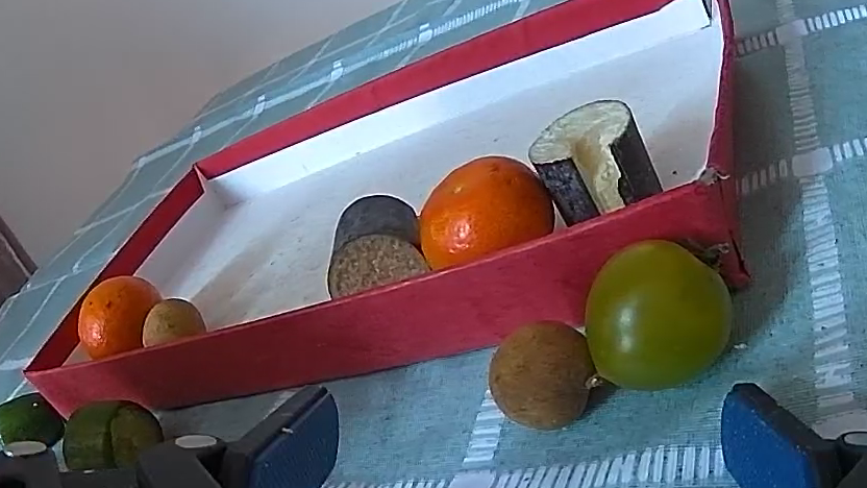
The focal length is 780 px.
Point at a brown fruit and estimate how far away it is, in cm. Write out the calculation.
Position in the image: (541, 372)
Edge pixels: (524, 325), (558, 427)
Size in the image = sqrt((558 - 524)^2 + (427 - 325)^2) = 108 px
Actual size ≈ 2.6 cm
Distance = focal length * actual size / size in the image = 780 * 2.6 / 108 = 18.8 cm
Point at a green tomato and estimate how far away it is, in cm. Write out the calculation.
Position in the image: (657, 311)
Edge pixels: (658, 240), (658, 388)
Size in the image = 388 - 240 = 148 px
Actual size ≈ 3.4 cm
Distance = focal length * actual size / size in the image = 780 * 3.4 / 148 = 17.9 cm
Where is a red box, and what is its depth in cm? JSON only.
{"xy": [240, 221], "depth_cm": 42.0}
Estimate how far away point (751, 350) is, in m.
0.181
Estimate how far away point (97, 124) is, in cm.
102.4
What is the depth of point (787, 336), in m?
0.179
